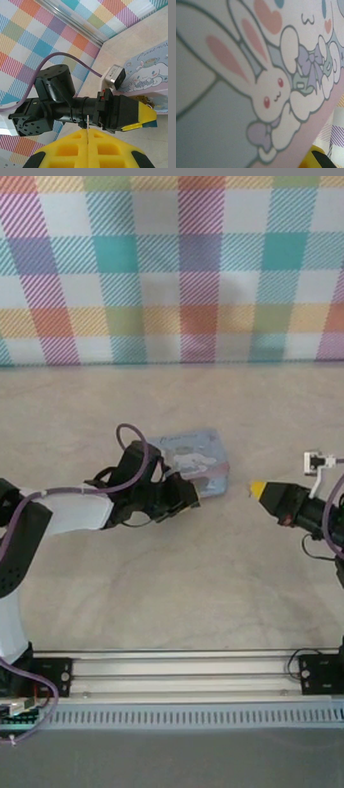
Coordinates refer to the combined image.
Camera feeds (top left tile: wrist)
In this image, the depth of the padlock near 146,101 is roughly 25 cm.
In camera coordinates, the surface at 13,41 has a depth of 75 cm.
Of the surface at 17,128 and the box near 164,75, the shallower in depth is the box near 164,75.
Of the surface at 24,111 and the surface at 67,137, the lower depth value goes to the surface at 67,137.
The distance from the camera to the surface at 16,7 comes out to 76 cm.
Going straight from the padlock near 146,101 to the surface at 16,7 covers 84 cm.
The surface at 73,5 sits 76 cm from the camera.
